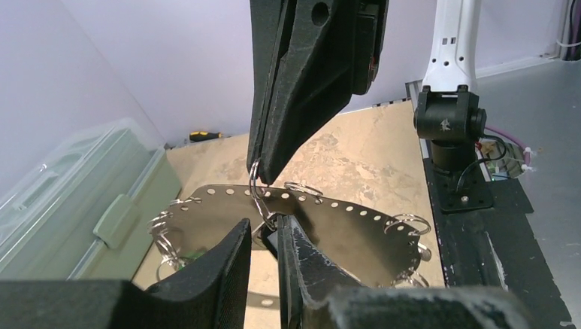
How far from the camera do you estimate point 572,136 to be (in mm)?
500

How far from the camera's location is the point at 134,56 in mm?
842

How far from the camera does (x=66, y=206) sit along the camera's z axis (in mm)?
518

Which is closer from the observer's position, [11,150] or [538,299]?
[538,299]

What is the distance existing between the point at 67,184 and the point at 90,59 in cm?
43.4

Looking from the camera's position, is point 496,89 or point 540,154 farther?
point 496,89

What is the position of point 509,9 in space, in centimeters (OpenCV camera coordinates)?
(42.4, -30.0, 62.8)

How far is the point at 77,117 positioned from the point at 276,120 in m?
0.792

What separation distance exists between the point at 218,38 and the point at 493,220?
674 mm

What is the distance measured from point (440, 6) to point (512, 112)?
0.900ft

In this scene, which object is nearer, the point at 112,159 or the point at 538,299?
the point at 538,299

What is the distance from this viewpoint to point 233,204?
0.563 ft

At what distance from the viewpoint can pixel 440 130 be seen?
0.448m

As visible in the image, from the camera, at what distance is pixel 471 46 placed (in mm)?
431

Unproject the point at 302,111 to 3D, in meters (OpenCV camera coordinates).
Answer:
(0.006, -0.026, 0.164)

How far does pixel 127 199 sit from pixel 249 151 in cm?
53.2

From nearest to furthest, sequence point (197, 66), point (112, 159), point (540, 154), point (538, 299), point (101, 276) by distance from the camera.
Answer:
point (538, 299) < point (540, 154) < point (101, 276) < point (112, 159) < point (197, 66)

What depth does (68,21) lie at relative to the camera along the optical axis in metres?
0.776

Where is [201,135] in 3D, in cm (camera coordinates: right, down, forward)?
(-26.8, -8.7, 96.5)

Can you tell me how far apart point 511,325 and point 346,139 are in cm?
68.3

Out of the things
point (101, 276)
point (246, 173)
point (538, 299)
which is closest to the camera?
point (538, 299)

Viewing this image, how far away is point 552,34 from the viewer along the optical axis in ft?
2.106

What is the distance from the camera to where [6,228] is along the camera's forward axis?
1.591ft
